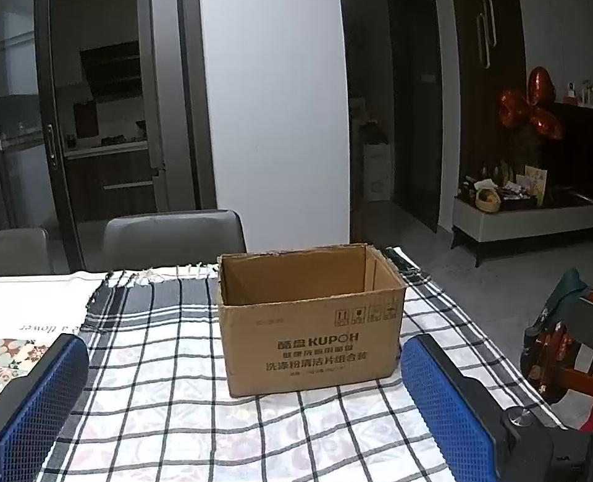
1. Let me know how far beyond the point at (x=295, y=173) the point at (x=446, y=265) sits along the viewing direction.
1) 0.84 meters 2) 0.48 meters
1
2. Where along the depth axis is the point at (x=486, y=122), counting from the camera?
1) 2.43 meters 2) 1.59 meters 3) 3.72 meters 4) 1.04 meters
1
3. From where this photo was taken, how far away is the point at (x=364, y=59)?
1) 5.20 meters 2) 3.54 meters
2
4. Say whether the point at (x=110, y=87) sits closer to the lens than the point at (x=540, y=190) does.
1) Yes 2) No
2
